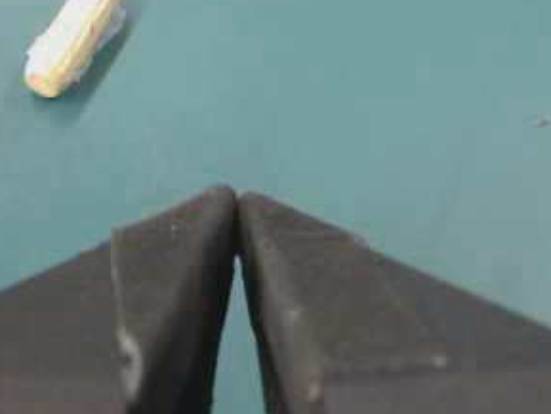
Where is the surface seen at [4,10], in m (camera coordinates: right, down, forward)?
(-0.046, -0.033, 0.208)

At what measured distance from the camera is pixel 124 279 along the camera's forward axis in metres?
0.105

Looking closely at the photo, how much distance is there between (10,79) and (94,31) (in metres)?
0.016

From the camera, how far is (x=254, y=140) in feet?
0.676

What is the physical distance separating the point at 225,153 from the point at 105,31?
0.096ft

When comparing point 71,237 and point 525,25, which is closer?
point 71,237

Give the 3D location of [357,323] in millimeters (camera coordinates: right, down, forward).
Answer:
(6, 9, 93)

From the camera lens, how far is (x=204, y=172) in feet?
0.660

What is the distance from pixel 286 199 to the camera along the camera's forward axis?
201mm

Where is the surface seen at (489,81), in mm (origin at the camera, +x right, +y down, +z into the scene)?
(38, -22, 222)

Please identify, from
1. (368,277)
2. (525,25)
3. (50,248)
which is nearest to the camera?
(368,277)

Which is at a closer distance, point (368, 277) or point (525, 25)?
point (368, 277)

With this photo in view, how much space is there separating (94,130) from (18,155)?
0.043ft

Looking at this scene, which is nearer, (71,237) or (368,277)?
(368,277)

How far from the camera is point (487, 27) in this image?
0.747 feet

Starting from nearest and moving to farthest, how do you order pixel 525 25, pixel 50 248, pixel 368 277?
1. pixel 368 277
2. pixel 50 248
3. pixel 525 25

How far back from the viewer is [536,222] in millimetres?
209

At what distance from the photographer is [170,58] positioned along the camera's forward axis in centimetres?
21.0

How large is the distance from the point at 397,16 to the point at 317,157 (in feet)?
0.116

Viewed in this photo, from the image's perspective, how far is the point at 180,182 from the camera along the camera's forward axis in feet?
0.655

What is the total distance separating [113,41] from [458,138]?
0.202 ft

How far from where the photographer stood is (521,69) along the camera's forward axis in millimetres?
224
